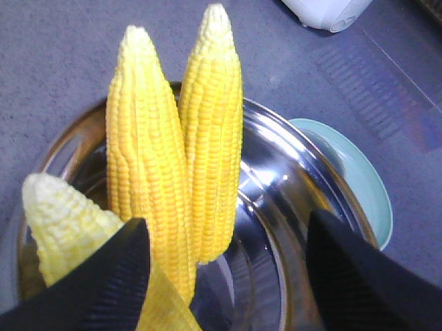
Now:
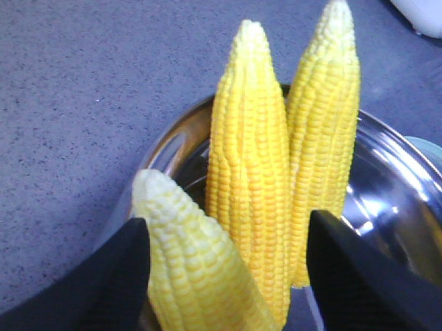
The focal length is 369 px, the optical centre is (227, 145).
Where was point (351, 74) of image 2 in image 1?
[232, 70]
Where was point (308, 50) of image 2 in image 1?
[194, 50]
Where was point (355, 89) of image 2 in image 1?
[237, 82]
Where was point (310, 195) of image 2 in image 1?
[207, 180]
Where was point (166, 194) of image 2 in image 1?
[57, 195]
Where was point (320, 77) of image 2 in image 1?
[206, 74]
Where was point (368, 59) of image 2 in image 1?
[262, 51]
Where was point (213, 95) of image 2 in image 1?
[106, 97]
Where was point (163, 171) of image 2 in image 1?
[59, 174]
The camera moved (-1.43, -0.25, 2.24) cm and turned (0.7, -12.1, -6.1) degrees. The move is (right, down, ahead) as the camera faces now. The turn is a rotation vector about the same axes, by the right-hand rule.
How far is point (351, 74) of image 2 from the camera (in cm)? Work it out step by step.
Match in image 1: (232, 70)
Lens distortion: small
Without the rotation = (232, 70) rotated by (-0.7, 12.1, 6.1) degrees = (319, 78)
Disparity in x = 319 − 351 = -32 px
Pixels from centre = 319 − 227 = 92 px
Depth = (focal length × move right − pixels from centre × move ahead) / disparity = (369 × (-1.43) − 92 × 2.24) / (-32) = (-527.67 − 206.08) / (-32) = -733.75 / (-32) = 22.9 cm
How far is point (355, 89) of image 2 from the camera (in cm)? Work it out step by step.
Match in image 1: (237, 82)
Lens distortion: small
Without the rotation = (237, 82) rotated by (-0.7, 12.1, 6.1) degrees = (323, 90)
Disparity in x = 323 − 355 = -32 px
Pixels from centre = 323 − 227 = 96 px
Depth = (focal length × move right − pixels from centre × move ahead) / disparity = (369 × (-1.43) − 96 × 2.24) / (-32) = (-527.67 − 215.04) / (-32) = -742.71 / (-32) = 23.2 cm
